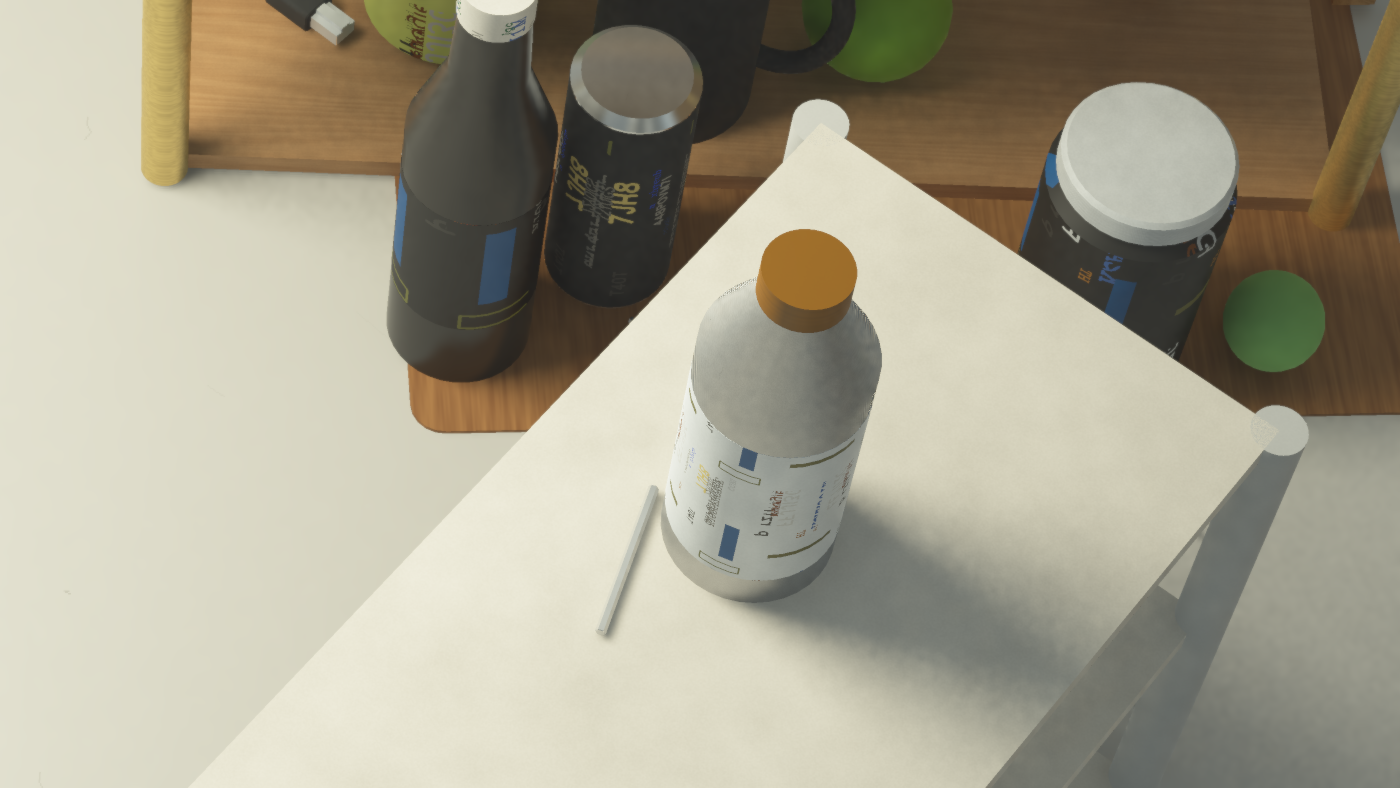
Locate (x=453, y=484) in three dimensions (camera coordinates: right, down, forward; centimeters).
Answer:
(-10.0, 3.7, 180.8)

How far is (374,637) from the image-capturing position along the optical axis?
4.779ft

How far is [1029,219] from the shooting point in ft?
5.95

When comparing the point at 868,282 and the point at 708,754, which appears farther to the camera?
the point at 868,282

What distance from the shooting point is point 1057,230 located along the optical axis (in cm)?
177.8

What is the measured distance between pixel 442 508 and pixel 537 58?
0.22 meters

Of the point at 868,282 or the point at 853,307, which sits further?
the point at 868,282

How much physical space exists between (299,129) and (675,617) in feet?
1.56

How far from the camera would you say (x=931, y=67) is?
6.345ft

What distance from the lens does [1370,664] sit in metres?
1.81

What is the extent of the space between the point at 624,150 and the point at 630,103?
20mm

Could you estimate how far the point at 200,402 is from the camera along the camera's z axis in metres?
1.81

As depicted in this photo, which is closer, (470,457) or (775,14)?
(470,457)

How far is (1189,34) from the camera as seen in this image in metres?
1.96

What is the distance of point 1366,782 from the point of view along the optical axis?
178.1cm

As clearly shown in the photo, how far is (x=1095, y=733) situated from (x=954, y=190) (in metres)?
0.36

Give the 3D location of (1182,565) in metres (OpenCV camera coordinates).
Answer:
(0.198, 0.070, 1.826)
